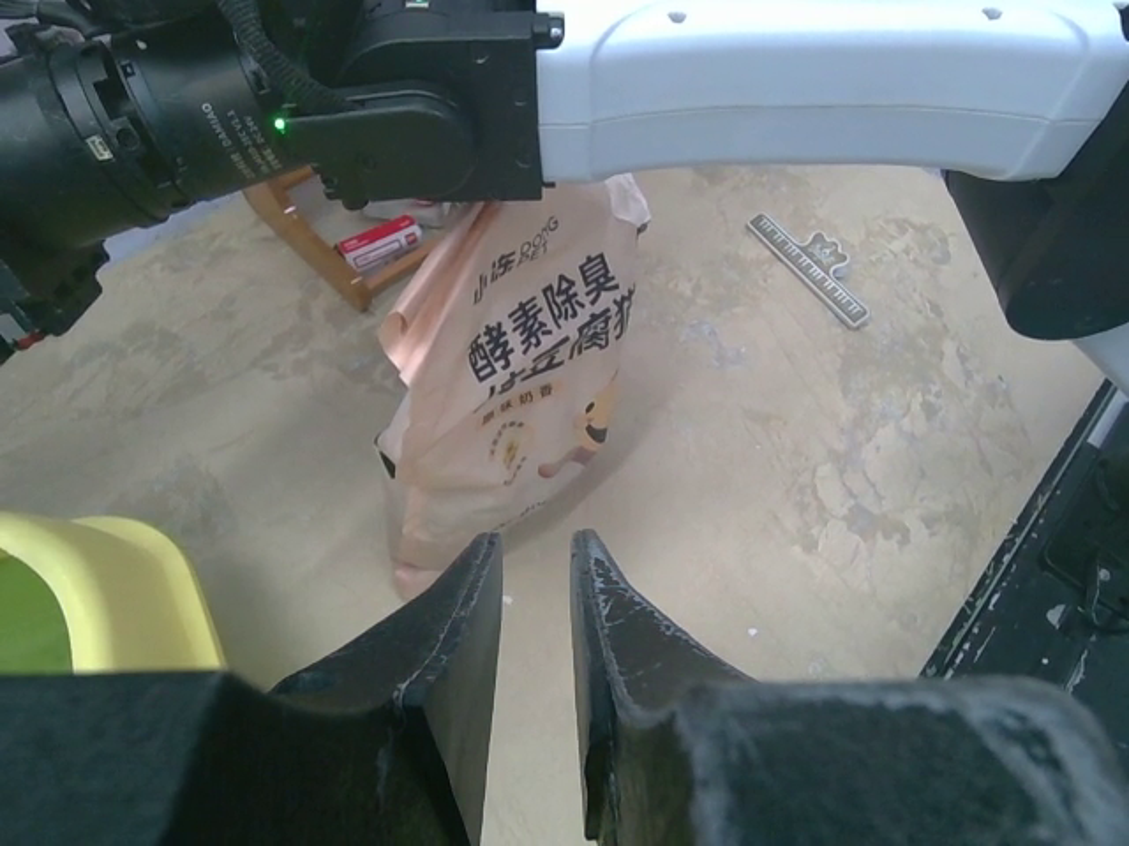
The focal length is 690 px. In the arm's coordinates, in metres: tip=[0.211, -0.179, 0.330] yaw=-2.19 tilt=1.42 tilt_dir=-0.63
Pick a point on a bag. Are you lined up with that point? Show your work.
Bag: at (503, 335)
Where the gripper would land if it went straight down: (539, 762)
Gap right in the image ≈ -0.019 m
Gap up in the image ≈ 0.155 m
Image right, in the arm's axes = (cos(yaw), sin(yaw)) = (cos(-2.19), sin(-2.19)) = (-0.580, -0.814)
Image up, in the arm's axes = (-sin(yaw), cos(yaw)) = (0.814, -0.580)
Move = gap right × image right + gap up × image up = -0.019 × (-0.580, -0.814) + 0.155 × (0.814, -0.580) = (0.137, -0.074) m
Target = tip + move = (0.211, -0.179) + (0.137, -0.074) = (0.348, -0.253) m
Length of the move = √(0.137² + (-0.074)²) = 0.156 m
Lined up (within 0.02 m)? 0.156 ≥ 0.02, so no
